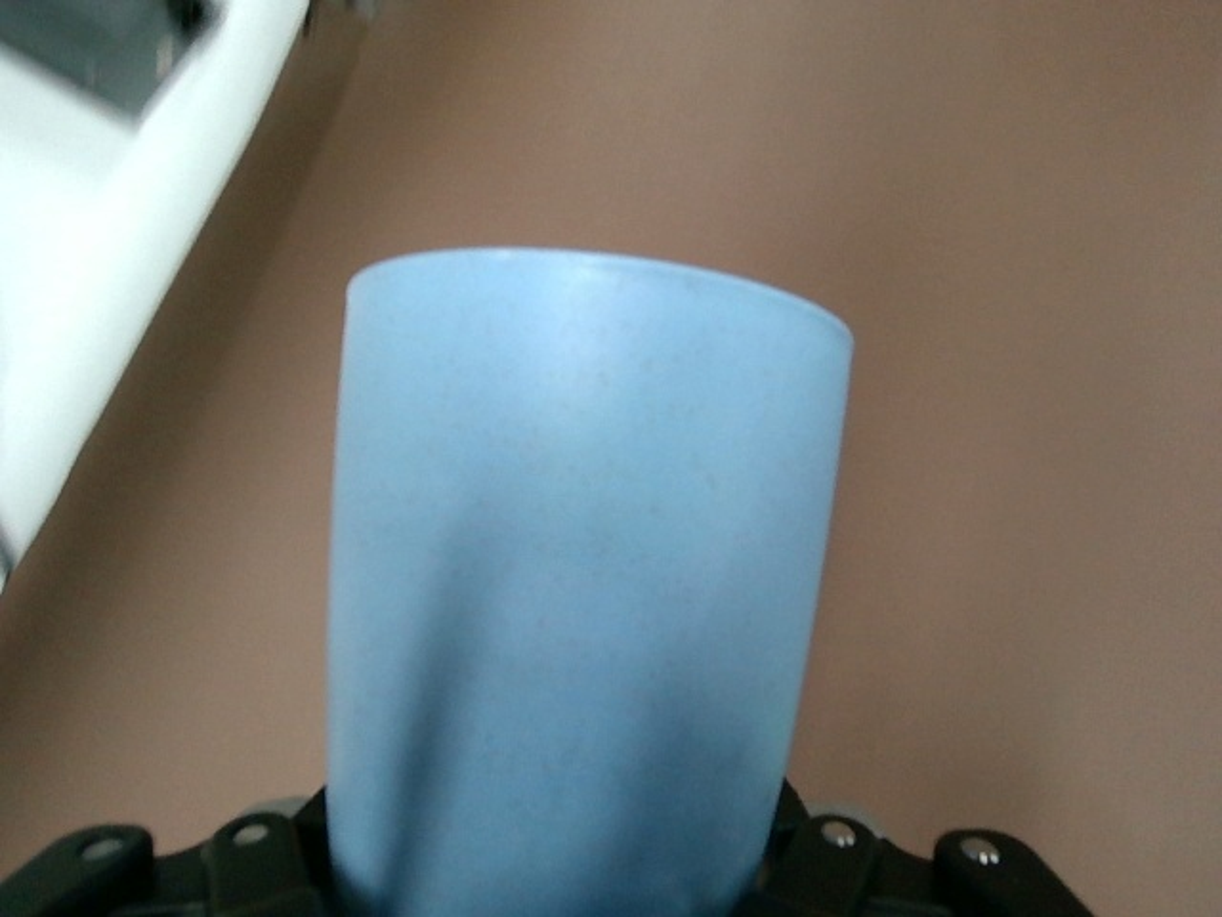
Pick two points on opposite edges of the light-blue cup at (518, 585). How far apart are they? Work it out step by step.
Actual size ≈ 6.1 cm
Opposite edges: (331, 575), (813, 603)
Size in the image = √((813 - 331)² + (603 - 575)²) = 483 px
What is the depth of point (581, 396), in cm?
7.7
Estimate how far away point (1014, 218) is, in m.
0.59
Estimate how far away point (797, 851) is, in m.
0.10
